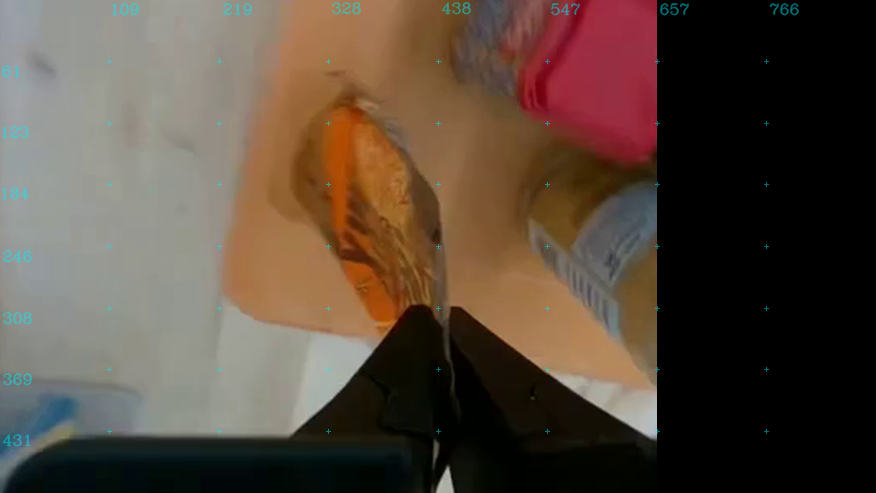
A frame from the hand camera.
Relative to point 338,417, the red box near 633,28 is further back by 69 mm.
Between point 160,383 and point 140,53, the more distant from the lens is point 160,383.
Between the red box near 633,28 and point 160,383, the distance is 244 mm.
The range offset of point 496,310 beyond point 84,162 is 41 mm.
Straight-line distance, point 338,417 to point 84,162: 195 mm.
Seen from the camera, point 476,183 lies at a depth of 236 mm.
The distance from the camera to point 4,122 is 216 mm.
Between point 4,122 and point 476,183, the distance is 191 mm.
